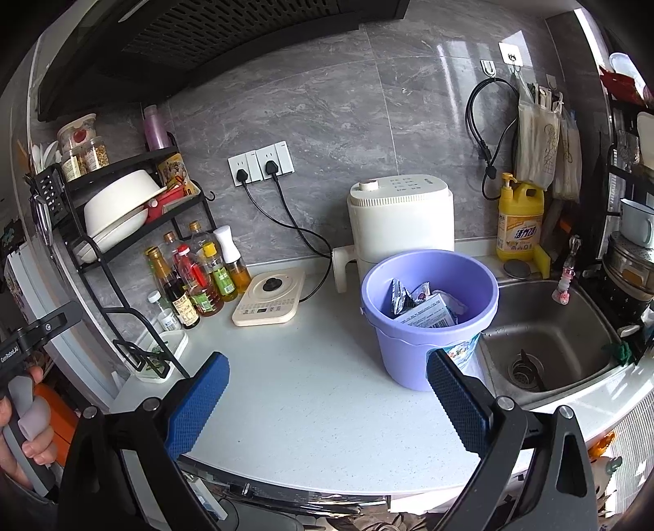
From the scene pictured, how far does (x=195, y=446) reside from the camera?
330mm

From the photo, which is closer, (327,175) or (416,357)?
(416,357)

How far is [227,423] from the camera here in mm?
372

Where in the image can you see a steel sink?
(548,327)

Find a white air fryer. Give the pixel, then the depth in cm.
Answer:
(401,221), 40.0 cm

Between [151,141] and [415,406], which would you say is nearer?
[415,406]

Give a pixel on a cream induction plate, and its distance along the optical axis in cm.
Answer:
(270,302), 62.5 cm

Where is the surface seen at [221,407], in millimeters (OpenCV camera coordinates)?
(-202, 243, 406)

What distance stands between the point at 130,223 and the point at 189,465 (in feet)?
1.625

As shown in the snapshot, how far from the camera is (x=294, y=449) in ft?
1.042

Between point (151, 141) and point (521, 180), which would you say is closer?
point (521, 180)

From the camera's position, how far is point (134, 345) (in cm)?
38.7

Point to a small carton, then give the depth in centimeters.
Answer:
(427, 306), 33.6 centimeters

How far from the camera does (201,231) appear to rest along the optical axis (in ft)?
2.256

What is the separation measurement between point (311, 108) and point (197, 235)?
48.0 centimetres

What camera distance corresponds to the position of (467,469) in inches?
8.84

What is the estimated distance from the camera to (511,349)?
20.37 inches

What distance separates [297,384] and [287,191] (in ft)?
1.577

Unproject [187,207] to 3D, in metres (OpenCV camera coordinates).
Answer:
(-0.377, -0.197, 0.583)

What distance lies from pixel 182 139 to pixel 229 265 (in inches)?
16.71

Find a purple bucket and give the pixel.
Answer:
[425,327]

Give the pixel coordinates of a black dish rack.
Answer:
(122, 165)

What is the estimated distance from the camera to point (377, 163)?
568 millimetres
